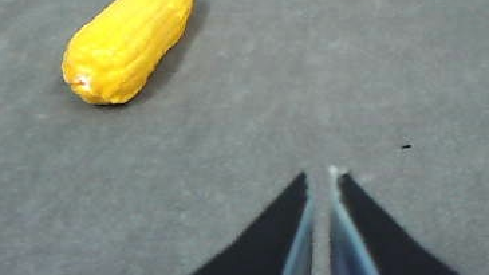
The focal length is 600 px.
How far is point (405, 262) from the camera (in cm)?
9.0
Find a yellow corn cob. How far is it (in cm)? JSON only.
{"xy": [110, 58], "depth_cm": 33.3}
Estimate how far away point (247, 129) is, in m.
0.328
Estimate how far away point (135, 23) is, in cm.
35.9
